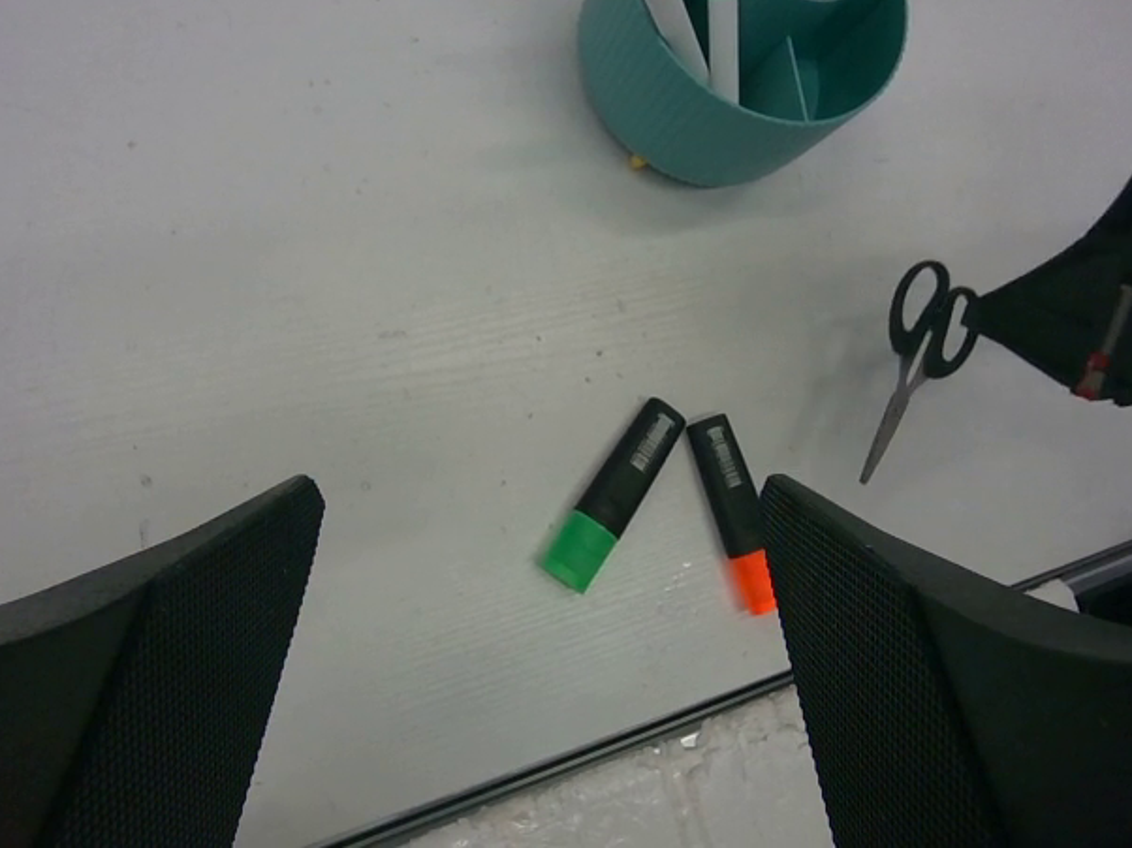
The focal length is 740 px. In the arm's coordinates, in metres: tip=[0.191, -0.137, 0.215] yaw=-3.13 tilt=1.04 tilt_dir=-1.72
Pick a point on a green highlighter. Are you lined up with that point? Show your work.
Green highlighter: pixel (613, 501)
Where the gripper would land if lowered vertically: (429, 528)
Error right in the image ≈ 0.087 m
Error up in the image ≈ 0.014 m
Image right, in the arm's axes = (cos(yaw), sin(yaw)) = (cos(-3.13), sin(-3.13)) = (-1.000, -0.012)
Image up, in the arm's axes = (-sin(yaw), cos(yaw)) = (0.012, -1.000)
Move = error right × image right + error up × image up = 0.087 × (-1.000, -0.012) + 0.014 × (0.012, -1.000) = (-0.087, -0.015) m
Target = tip + move = (0.191, -0.137) + (-0.087, -0.015) = (0.104, -0.152) m
Length of the move = √((-0.087)² + (-0.015)²) = 0.088 m
Lined up (within 0.02 m)? 0.088 ≥ 0.02, so no
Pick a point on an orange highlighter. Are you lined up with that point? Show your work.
Orange highlighter: pixel (730, 534)
Where the gripper would land if lowered vertically: (429, 528)
Error right in the image ≈ 0.153 m
Error up in the image ≈ -0.003 m
Image right, in the arm's axes = (cos(yaw), sin(yaw)) = (cos(-3.13), sin(-3.13)) = (-1.000, -0.012)
Image up, in the arm's axes = (-sin(yaw), cos(yaw)) = (0.012, -1.000)
Move = error right × image right + error up × image up = 0.153 × (-1.000, -0.012) + (-0.003) × (0.012, -1.000) = (-0.153, 0.001) m
Target = tip + move = (0.191, -0.137) + (-0.153, 0.001) = (0.038, -0.136) m
Length of the move = √((-0.153)² + 0.001²) = 0.153 m
Lined up (within 0.02 m)? 0.153 ≥ 0.02, so no
